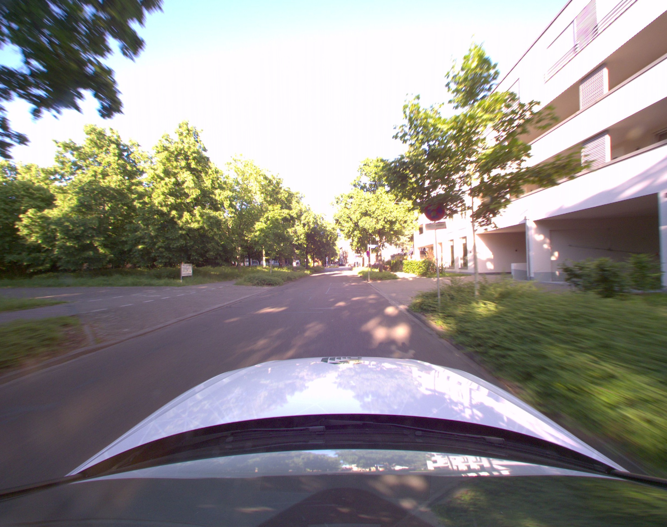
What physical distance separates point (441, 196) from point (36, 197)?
111 ft

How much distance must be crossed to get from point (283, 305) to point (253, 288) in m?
7.96

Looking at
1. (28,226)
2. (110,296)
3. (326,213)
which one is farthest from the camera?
(326,213)

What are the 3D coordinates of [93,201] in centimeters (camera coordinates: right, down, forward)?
(-1941, -475, 1982)

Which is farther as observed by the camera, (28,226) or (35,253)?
(35,253)

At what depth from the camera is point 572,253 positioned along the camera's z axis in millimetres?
14998

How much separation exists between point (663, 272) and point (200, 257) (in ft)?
83.9

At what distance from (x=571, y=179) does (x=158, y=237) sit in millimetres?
21416

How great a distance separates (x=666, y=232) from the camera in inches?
345

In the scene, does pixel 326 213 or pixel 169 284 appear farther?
pixel 326 213

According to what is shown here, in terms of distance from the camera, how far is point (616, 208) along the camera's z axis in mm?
11979

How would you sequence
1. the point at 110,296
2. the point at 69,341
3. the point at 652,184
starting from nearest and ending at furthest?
the point at 69,341, the point at 652,184, the point at 110,296

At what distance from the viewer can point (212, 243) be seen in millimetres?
20962

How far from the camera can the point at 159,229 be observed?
17806 millimetres

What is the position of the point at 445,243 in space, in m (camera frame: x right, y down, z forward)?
(12.09, -2.12, 28.14)

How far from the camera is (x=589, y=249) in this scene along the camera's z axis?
14945 mm

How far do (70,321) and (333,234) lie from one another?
44.2m

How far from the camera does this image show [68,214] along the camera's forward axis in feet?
66.3

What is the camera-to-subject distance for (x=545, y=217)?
45.8 feet

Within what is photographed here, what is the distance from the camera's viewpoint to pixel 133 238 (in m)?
18.7

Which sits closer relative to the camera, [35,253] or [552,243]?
[552,243]

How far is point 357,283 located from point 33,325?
1651 cm

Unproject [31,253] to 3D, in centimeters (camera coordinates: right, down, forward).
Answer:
(-2591, -72, 2111)
